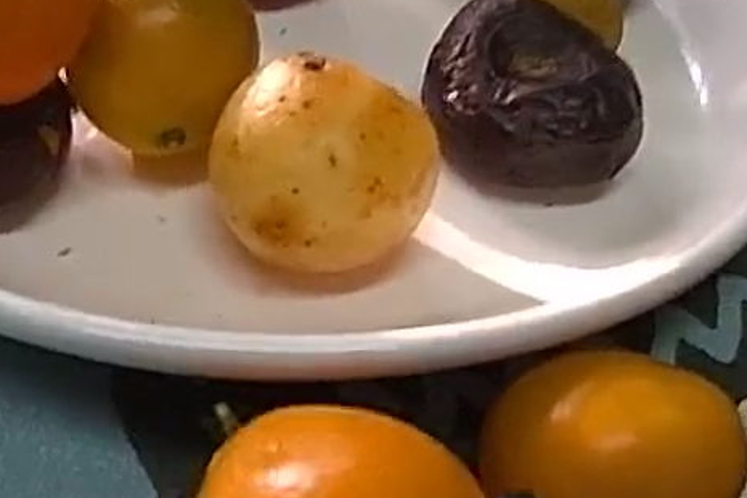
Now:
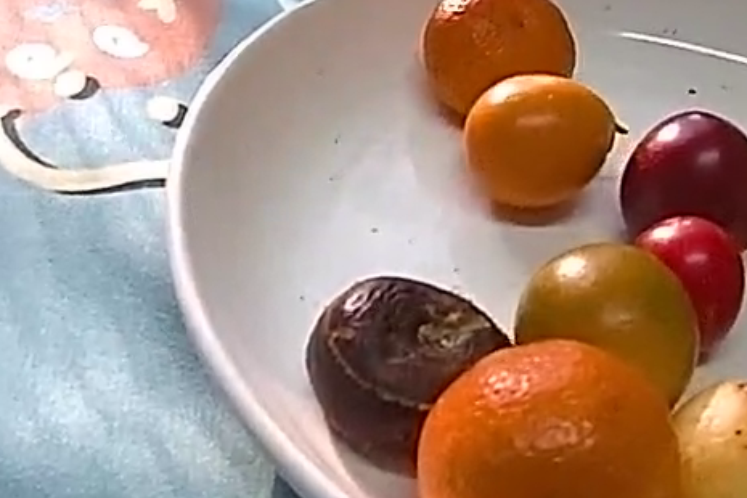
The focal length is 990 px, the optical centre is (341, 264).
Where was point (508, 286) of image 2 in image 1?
hidden
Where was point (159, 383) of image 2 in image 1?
out of view
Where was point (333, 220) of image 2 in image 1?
out of view
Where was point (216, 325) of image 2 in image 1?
out of view
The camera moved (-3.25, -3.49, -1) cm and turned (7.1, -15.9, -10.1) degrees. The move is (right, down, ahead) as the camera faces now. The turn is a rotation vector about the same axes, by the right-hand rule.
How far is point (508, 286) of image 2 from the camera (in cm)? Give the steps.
Same point in image 1: hidden, so can't triangulate
Depth by eye: about 24.2 cm
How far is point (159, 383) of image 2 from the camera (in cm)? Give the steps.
Same point in image 1: out of view, so can't triangulate
Depth by eye: about 21.6 cm
